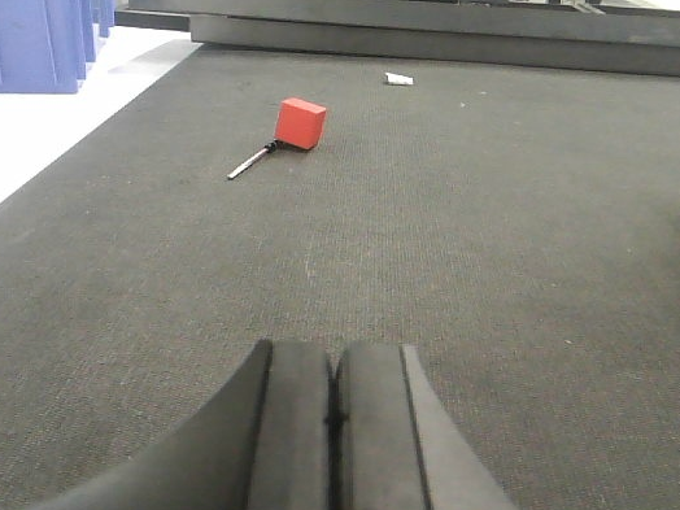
Query: Is it the case that the spot at pixel (498, 8) lies farther from the camera than the spot at pixel (187, 293)?
Result: yes
Query: Can you tell me which is farther away, the spot at pixel (365, 99) or the spot at pixel (214, 300)?
Result: spot at pixel (365, 99)
Query: Distance, the spot at pixel (214, 300) to the spot at pixel (299, 12)? [inches]
Result: 29.0
Query: please estimate depth for the spot at pixel (299, 12)
[inches]
Result: 38.8
Query: Determine whether the spot at pixel (485, 436) is positioned farther from the camera than the spot at pixel (248, 29).
Result: no
Query: Checking: how far is the spot at pixel (187, 293) from the spot at pixel (498, 8)? [inches]
Result: 35.2
